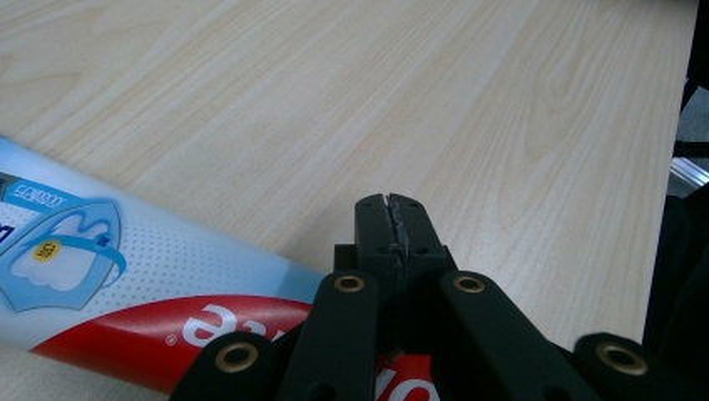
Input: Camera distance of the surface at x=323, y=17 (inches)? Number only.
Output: 7.1
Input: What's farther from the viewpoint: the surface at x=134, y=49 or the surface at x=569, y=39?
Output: surface at x=569, y=39
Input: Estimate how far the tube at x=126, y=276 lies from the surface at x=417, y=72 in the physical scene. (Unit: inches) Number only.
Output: 5.9
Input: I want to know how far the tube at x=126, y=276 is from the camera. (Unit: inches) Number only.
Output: 3.4
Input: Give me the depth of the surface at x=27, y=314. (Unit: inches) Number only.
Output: 3.2
